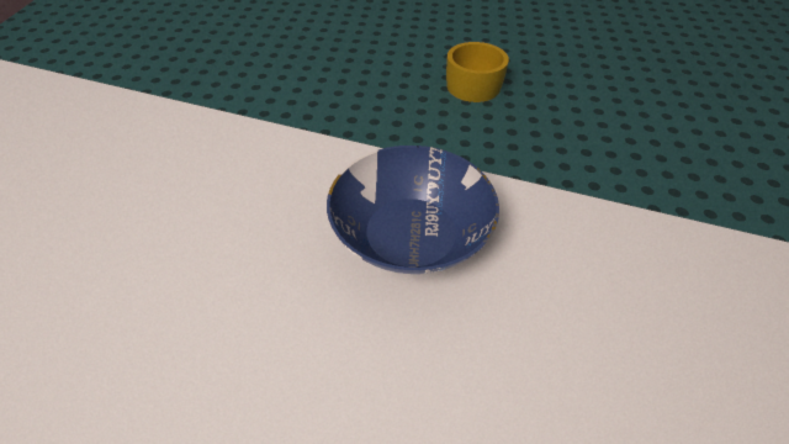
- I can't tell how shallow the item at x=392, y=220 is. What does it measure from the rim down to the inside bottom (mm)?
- 25 mm
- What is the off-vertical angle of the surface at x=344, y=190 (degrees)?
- 31°
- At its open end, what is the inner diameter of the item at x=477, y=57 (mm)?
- 38 mm
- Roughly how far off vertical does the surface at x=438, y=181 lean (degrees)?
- 41°
